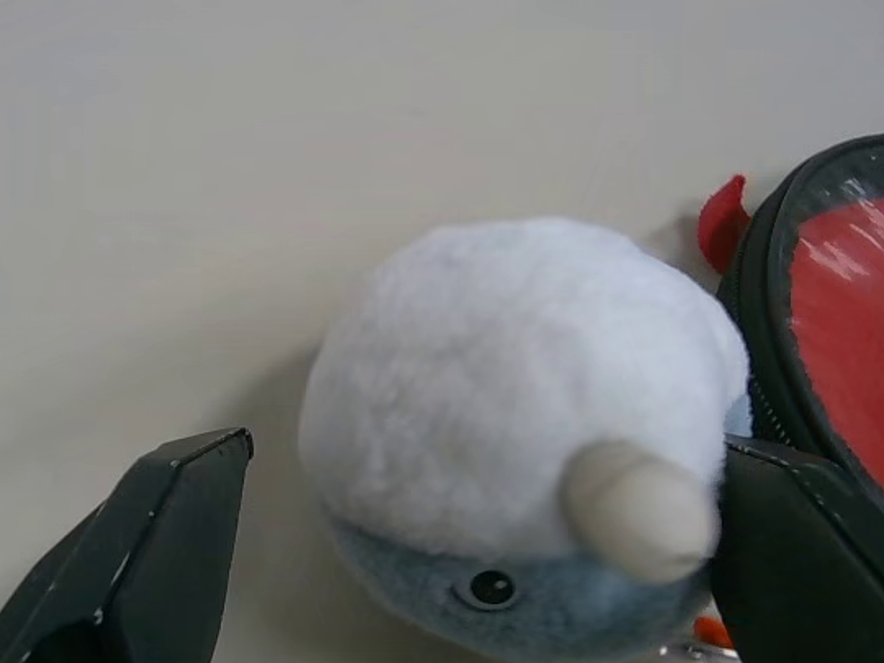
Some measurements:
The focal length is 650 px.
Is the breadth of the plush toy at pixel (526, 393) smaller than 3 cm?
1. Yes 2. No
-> 2
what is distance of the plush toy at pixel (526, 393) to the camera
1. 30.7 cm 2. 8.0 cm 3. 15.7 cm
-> 2
